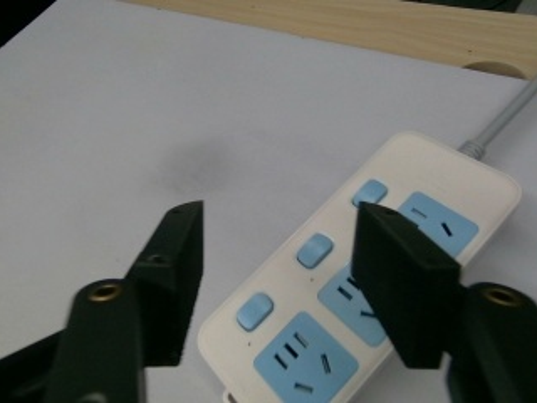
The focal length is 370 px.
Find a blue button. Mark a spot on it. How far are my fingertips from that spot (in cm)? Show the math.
Where the fingertips would meet: pixel (271, 222), depth ≈ 11.2 cm
Blue button: pixel (257, 308), depth ≈ 17.5 cm
Forward = object depth − fingertip depth = 17.5 − 11.2 = 6.3 cm
Right of the fingertips ≈ -0.2 cm
Down from the fingertips ≈ 4.5 cm
Total distance = √(forward² + right² + down²) = √(6.3² + (-0.2)² + 4.5²) = 7.7 cm
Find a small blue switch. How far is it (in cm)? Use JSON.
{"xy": [375, 185], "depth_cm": 19.3}
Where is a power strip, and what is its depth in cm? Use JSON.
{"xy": [296, 346], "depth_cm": 16.1}
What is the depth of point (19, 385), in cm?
6.2
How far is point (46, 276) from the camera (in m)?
0.261
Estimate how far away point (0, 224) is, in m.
0.305
